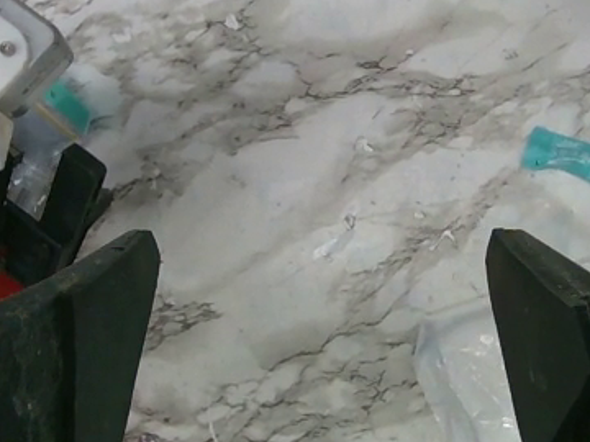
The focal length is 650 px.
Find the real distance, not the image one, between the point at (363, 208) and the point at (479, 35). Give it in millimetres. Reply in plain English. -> About 118 mm apart.
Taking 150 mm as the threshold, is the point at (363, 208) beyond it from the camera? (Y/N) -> Y
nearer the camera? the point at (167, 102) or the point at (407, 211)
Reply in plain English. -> The point at (407, 211) is closest.
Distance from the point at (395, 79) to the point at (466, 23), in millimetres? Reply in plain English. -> That's roughly 51 mm.
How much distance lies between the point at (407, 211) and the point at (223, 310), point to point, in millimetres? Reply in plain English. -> They're about 132 mm apart.
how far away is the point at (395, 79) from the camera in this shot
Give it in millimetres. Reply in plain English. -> I'd estimate 366 mm.
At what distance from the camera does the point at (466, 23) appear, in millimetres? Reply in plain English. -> Somewhere near 349 mm.
